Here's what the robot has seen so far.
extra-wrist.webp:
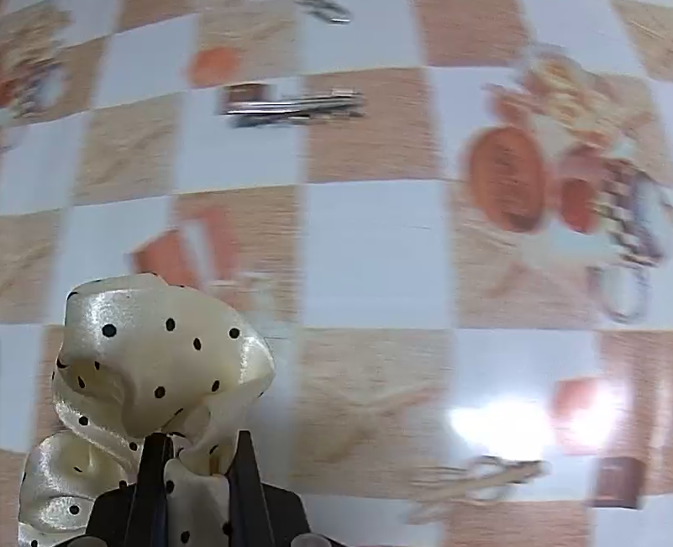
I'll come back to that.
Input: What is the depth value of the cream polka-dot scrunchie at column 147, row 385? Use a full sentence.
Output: The estimated depth of the cream polka-dot scrunchie at column 147, row 385 from the camera is 101 millimetres.
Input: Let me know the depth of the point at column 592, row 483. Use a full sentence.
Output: In this image, the depth of the point at column 592, row 483 is roughly 176 millimetres.
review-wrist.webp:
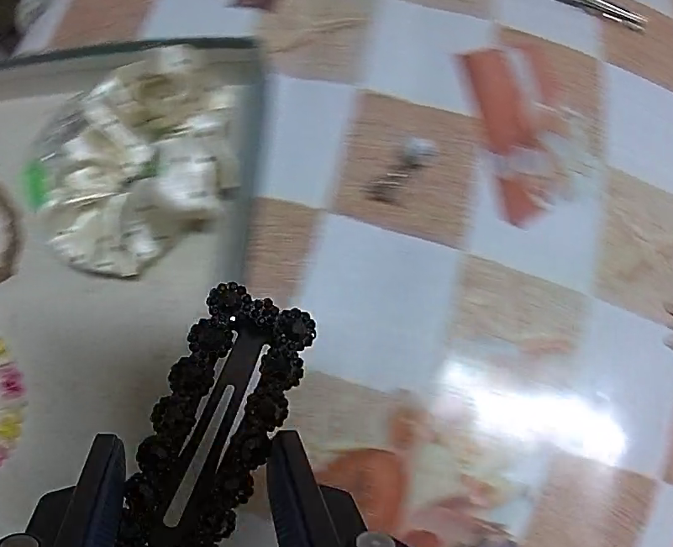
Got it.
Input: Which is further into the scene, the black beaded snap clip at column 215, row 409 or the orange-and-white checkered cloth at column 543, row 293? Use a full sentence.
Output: From the camera's viewpoint, the farther of the black beaded snap clip at column 215, row 409 and the orange-and-white checkered cloth at column 543, row 293 is the orange-and-white checkered cloth.
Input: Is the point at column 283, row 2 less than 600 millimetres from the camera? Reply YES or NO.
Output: YES
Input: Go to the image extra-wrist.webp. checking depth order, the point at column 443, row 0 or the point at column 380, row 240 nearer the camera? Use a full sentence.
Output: Between the point at column 443, row 0 and the point at column 380, row 240, the one that comes first in depth is the point at column 380, row 240.
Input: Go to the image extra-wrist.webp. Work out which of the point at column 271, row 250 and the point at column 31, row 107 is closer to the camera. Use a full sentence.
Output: Checking the point at column 271, row 250 against the point at column 31, row 107, the one with less depth is the point at column 271, row 250.
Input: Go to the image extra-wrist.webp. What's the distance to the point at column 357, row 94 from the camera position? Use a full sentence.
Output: Looking through the camera, the point at column 357, row 94 is about 246 millimetres away.
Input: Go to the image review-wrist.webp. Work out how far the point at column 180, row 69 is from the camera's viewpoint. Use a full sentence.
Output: The point at column 180, row 69 is at a depth of 174 millimetres.
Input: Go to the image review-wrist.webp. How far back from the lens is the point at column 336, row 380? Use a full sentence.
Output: In camera coordinates, the point at column 336, row 380 has a depth of 210 millimetres.
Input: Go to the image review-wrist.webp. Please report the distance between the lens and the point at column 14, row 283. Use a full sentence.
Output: The range from the camera to the point at column 14, row 283 is 217 millimetres.
